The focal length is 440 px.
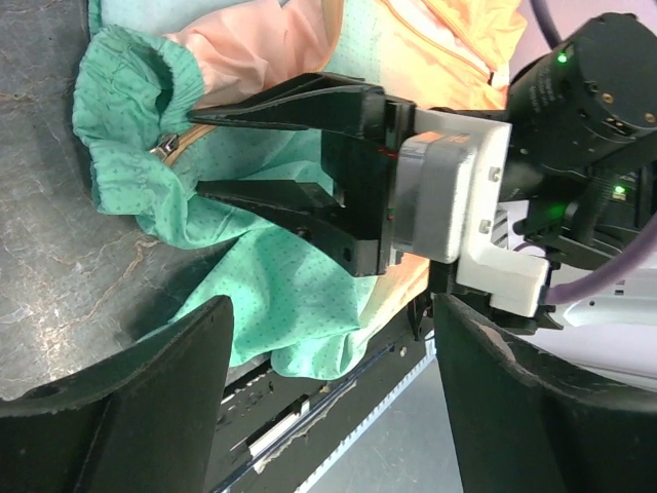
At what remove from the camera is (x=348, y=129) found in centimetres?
20.3

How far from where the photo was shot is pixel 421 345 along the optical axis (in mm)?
542

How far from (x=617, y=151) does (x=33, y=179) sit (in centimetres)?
27.9

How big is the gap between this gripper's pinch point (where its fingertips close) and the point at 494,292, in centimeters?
6.4

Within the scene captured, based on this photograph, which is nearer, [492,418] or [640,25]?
[492,418]

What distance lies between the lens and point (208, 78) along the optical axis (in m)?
0.247

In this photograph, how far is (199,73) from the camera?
238 millimetres

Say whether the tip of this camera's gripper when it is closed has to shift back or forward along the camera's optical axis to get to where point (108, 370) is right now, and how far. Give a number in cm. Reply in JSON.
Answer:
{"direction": "back", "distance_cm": 6.2}

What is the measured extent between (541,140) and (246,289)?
19.2 cm

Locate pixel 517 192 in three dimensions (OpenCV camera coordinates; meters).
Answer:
(0.107, -0.030, 0.248)

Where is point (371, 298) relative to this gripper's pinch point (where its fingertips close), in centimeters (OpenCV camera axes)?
(3.9, 2.9, 26.3)

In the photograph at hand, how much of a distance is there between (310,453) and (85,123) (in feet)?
1.004

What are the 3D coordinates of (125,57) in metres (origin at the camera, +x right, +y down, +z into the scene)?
(-0.102, -0.095, 0.224)

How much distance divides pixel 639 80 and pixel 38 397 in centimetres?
23.1

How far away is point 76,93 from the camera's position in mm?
208

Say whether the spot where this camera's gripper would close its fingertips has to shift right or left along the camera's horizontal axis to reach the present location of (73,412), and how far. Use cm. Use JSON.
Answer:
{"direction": "left", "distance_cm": 3.6}

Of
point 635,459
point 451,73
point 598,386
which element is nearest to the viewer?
point 635,459

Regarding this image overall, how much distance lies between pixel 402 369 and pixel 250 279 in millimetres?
276

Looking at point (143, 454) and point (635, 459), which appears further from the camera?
point (143, 454)

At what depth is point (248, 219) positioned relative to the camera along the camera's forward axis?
292 mm

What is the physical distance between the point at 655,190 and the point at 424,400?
0.395 meters

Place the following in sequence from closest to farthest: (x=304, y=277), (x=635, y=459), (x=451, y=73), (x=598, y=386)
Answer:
(x=635, y=459) → (x=598, y=386) → (x=304, y=277) → (x=451, y=73)

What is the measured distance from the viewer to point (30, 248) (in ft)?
0.685

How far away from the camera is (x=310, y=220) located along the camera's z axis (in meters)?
0.234

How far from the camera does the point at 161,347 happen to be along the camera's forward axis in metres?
0.098

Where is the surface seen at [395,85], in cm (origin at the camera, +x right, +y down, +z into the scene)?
(7.0, -16.6, 45.8)

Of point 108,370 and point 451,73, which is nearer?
point 108,370
